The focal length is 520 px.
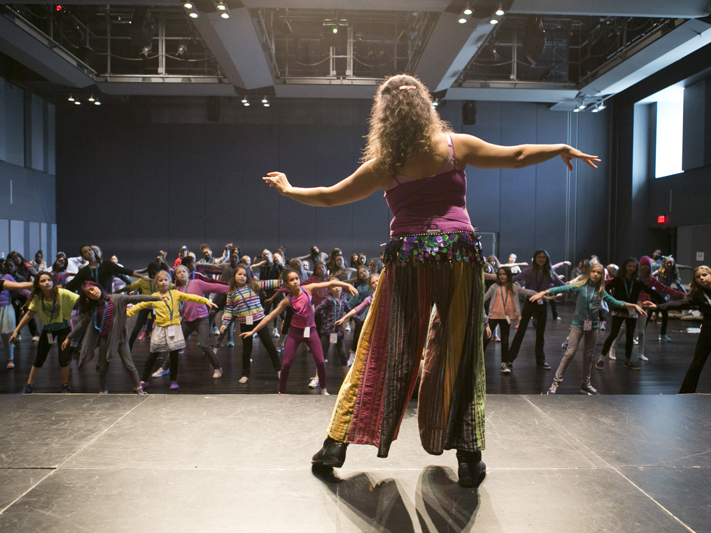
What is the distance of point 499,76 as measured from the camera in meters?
14.4

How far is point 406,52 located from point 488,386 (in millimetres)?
10622

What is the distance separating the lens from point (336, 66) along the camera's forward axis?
568 inches

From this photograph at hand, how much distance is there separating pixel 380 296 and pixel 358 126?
625 inches

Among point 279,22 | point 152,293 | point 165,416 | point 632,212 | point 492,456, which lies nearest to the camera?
point 492,456

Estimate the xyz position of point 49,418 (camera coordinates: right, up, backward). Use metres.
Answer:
(-1.58, -0.78, -2.69)

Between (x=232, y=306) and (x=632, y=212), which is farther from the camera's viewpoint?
(x=632, y=212)

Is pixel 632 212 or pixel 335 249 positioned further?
pixel 632 212

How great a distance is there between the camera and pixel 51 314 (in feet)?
18.3

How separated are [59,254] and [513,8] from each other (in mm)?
10072

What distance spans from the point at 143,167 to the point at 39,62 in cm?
517

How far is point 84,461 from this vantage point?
213 cm

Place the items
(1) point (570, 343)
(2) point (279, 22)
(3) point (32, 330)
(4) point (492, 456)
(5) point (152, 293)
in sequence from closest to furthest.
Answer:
(4) point (492, 456)
(1) point (570, 343)
(5) point (152, 293)
(3) point (32, 330)
(2) point (279, 22)

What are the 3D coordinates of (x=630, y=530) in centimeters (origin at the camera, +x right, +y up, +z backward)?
(87, -83, -167)

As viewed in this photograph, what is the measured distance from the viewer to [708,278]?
5006 mm

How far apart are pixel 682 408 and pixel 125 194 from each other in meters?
17.1

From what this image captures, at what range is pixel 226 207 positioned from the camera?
17.1 m

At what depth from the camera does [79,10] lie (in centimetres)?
1184

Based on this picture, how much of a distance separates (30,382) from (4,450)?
368cm

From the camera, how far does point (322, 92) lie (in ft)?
47.0

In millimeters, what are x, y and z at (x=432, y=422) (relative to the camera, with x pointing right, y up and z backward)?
(297, -599, -2021)

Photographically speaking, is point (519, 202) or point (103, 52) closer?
point (103, 52)

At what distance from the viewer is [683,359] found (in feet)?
25.4
